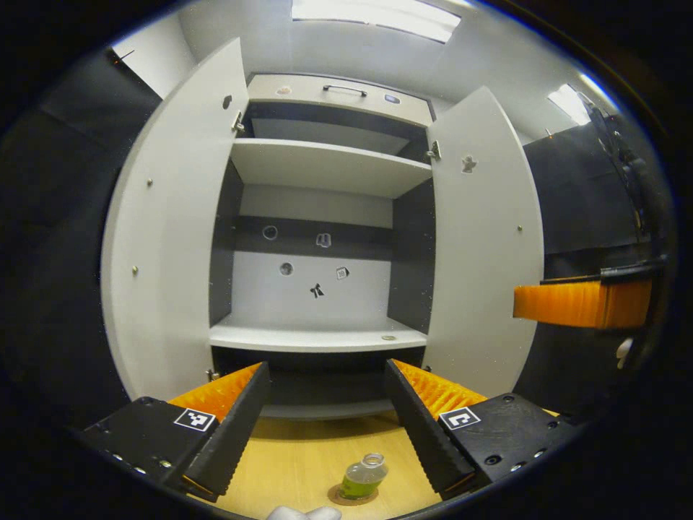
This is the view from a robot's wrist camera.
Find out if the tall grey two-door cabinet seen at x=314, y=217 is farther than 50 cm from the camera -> yes
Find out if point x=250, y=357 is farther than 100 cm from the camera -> no
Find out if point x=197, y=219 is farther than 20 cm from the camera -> yes
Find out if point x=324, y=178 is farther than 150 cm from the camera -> no
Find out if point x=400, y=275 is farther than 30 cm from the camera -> yes
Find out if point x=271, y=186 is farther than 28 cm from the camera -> yes
